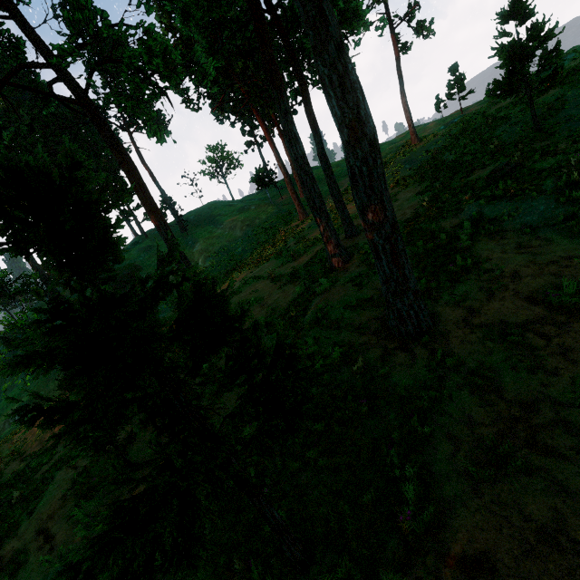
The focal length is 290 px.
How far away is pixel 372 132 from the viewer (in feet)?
19.4

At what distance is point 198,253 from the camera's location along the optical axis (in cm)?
3988

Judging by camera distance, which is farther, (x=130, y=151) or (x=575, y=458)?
(x=130, y=151)

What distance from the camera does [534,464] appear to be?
4152 millimetres

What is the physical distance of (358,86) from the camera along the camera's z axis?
561cm

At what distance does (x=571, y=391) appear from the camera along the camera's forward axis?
186 inches

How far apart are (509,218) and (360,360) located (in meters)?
8.23

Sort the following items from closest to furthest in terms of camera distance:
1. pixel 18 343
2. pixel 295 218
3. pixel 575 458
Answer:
pixel 18 343
pixel 575 458
pixel 295 218

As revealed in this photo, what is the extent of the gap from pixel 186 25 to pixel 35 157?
17.0 meters

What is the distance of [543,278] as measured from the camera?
7266 mm

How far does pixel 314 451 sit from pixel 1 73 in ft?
262

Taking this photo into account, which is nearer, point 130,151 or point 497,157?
point 497,157

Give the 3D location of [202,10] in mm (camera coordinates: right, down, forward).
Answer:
(-3402, -10876, 11281)

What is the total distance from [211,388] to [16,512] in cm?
866

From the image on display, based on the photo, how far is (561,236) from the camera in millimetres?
8406

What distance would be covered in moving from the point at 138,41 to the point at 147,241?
49.6m

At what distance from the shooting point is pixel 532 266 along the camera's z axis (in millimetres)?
7832

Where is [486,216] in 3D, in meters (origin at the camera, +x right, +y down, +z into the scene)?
(7.68, -2.89, 11.35)

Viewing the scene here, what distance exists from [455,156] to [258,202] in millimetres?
36928

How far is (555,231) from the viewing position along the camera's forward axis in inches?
342

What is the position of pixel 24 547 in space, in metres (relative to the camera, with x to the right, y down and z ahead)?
(-7.53, 7.33, 8.24)

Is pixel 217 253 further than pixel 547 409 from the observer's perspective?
Yes

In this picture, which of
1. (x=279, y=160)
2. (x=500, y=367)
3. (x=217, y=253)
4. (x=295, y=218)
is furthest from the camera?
(x=217, y=253)
